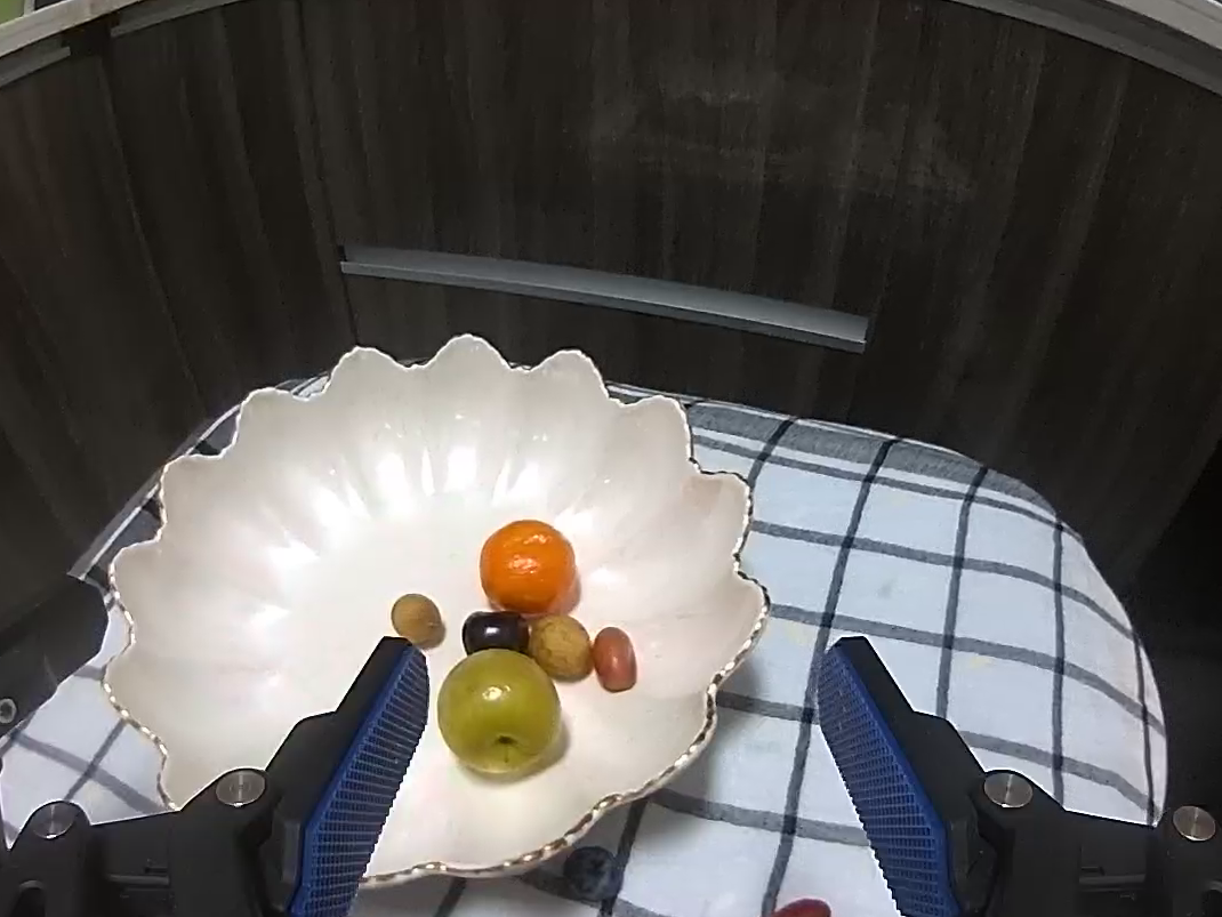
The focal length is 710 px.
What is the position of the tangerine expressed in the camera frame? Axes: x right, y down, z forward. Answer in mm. (-41, 48, 302)
